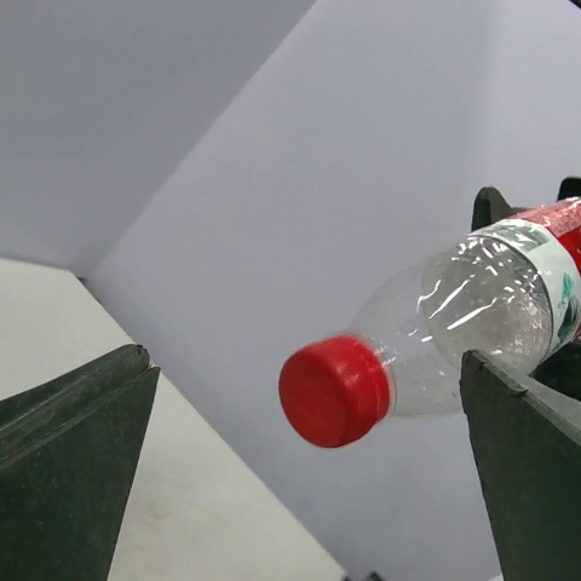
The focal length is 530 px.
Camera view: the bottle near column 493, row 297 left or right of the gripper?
right

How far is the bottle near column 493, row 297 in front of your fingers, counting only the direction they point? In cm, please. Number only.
4.1

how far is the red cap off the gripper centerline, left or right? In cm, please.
right 0.9

